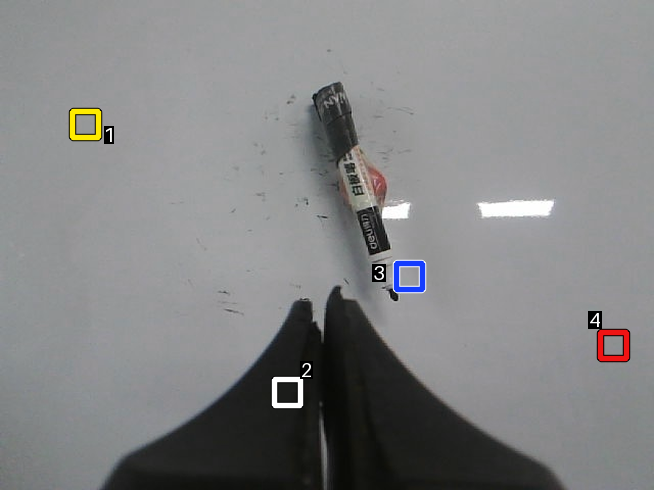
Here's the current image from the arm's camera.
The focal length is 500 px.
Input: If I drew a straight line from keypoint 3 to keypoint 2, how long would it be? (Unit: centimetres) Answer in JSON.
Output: {"value_cm": 25.4}
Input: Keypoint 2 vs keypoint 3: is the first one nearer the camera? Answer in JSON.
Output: {"value": true}
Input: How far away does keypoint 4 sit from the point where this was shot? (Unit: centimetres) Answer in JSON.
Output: {"value_cm": 31.9}
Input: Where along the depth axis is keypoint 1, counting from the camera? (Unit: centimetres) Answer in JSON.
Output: {"value_cm": 33.8}
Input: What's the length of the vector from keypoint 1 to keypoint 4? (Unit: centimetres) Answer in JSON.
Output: {"value_cm": 37.2}
